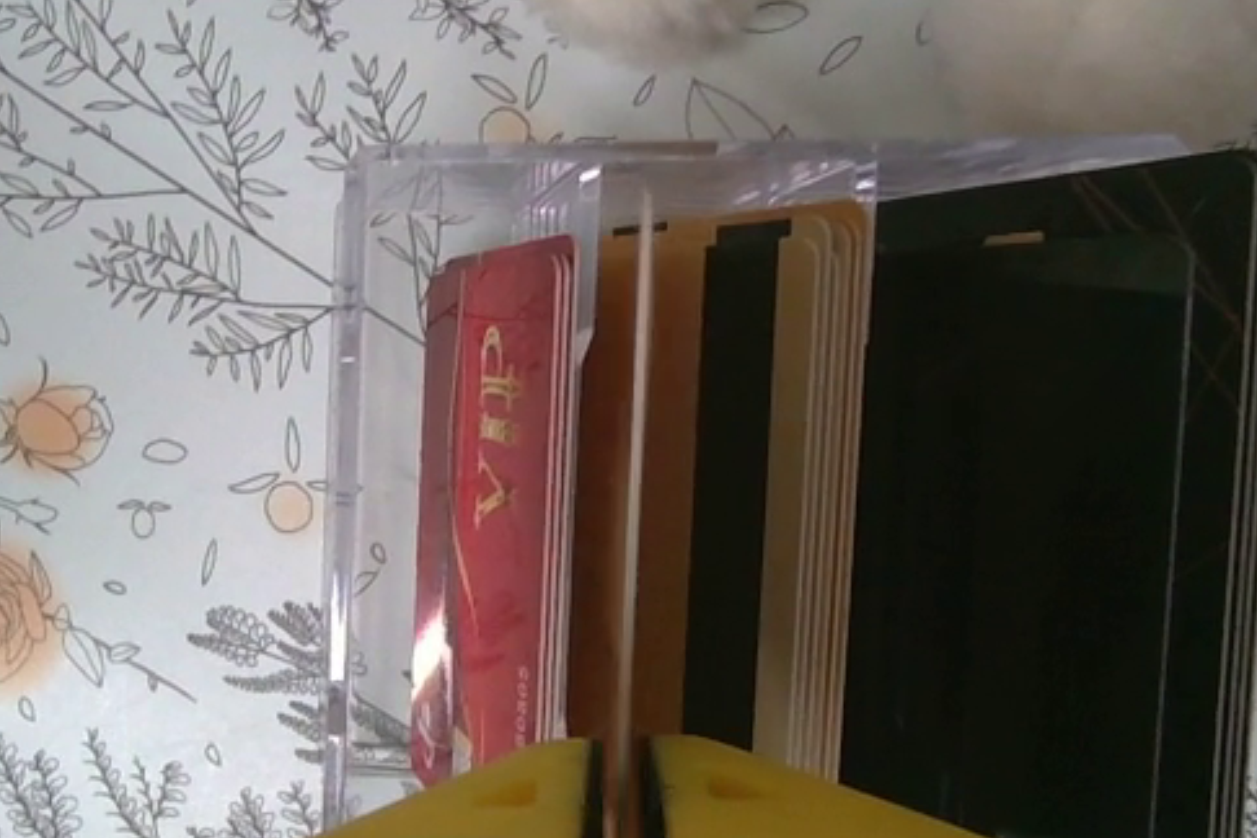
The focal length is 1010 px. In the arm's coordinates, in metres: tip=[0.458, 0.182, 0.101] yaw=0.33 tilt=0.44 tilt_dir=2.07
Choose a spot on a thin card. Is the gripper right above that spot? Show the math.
Thin card: at (622, 430)
Going straight down, the gripper lands at: (641, 683)
Error right in the picture ≈ -0.002 m
Error up in the picture ≈ 0.031 m
Picture right, in the arm's axes = (cos(yaw), sin(yaw)) = (cos(0.33), sin(0.33)) = (0.946, 0.324)
Picture up, in the arm's axes = (-sin(yaw), cos(yaw)) = (-0.324, 0.946)
Move = error right × picture right + error up × picture up = -0.002 × (0.946, 0.324) + 0.031 × (-0.324, 0.946) = (-0.012, 0.029) m
Goal = tip + move = (0.458, 0.182) + (-0.012, 0.029) = (0.446, 0.211) m
Length of the move = √((-0.012)² + 0.029²) = 0.031 m
Lined up (within 0.02 m)? 0.031 ≥ 0.02, so no
